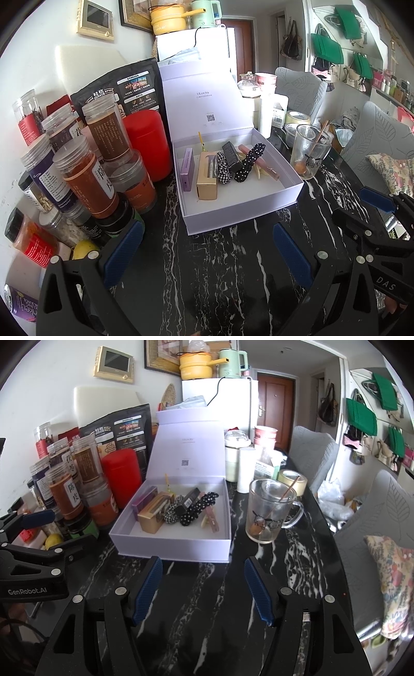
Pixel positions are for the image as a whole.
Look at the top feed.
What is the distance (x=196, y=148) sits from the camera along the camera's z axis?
40.7cm

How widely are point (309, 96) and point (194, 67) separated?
0.53m

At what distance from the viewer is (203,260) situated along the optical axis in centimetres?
22.7

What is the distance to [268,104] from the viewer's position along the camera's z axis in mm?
391

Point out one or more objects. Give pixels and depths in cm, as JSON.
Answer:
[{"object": "checkered scrunchie", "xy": [223, 171], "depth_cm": 32.4}, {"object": "gold carton", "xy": [207, 178], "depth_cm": 29.2}, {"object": "red canister", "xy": [147, 142], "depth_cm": 29.0}, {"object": "purple slim box", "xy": [187, 169], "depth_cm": 30.7}, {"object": "polka-dot hair clip", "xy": [249, 162], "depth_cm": 32.5}, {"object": "black tube", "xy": [231, 156], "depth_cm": 34.1}]

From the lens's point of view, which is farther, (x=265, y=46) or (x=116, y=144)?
(x=265, y=46)

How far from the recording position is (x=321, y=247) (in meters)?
0.21

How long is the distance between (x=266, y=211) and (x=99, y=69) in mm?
607

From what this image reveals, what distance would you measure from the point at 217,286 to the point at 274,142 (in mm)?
412

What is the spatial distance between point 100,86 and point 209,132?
0.989 ft

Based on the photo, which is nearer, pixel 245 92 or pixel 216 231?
pixel 216 231

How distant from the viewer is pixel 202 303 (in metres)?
0.17

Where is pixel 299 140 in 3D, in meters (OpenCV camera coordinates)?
(0.191, -0.071, 0.278)

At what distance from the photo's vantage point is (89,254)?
2.43 inches

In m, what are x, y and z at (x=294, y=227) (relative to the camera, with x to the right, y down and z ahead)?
(0.163, 0.097, 0.247)

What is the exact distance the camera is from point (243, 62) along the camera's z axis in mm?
3022

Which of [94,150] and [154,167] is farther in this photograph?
[154,167]

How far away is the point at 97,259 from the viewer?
0.06m
